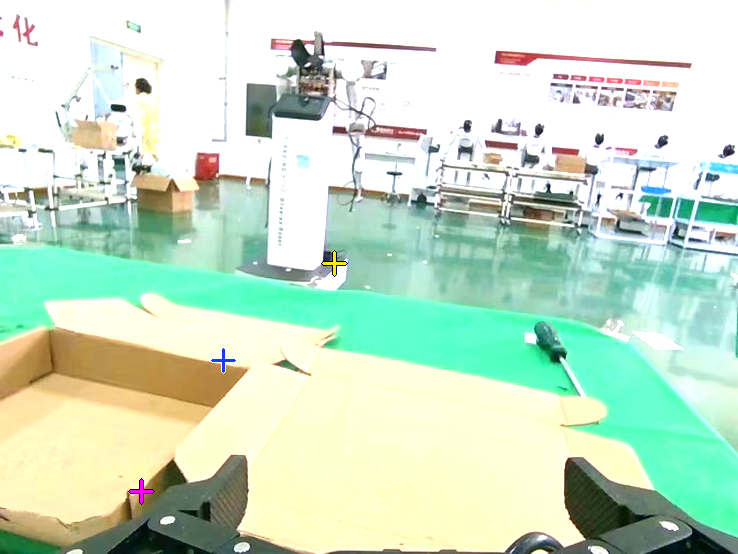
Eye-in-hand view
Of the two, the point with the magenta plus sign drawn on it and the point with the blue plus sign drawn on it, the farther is the point with the blue plus sign drawn on it.
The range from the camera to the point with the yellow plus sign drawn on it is 9.1ft.
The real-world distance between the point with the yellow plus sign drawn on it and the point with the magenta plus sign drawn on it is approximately 8.2ft.
